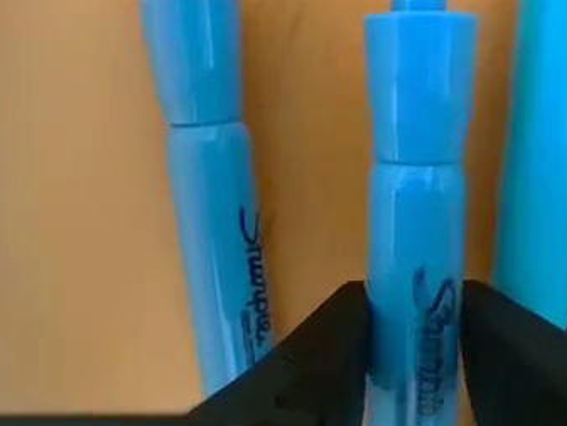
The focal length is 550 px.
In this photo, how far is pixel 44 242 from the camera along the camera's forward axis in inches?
5.40

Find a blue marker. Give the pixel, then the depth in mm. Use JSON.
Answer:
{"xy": [417, 109], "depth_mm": 84}

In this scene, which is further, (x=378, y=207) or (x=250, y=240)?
(x=250, y=240)

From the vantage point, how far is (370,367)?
0.319ft

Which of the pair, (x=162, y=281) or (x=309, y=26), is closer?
(x=309, y=26)

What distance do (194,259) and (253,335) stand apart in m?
0.020

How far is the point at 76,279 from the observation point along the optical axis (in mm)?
138

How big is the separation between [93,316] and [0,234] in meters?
0.029

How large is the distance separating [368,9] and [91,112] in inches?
2.48

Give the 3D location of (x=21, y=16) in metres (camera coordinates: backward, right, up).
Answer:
(-0.122, -0.054, 0.041)

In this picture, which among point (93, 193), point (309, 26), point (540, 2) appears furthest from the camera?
point (93, 193)

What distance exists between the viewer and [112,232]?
0.433 feet

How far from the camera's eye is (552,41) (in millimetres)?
88

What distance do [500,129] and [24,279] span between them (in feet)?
0.382

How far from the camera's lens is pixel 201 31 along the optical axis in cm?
10.0

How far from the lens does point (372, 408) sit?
0.099m

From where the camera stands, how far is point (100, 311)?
13.9 centimetres

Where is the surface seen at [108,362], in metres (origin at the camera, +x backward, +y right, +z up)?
(-0.143, -0.042, -0.037)
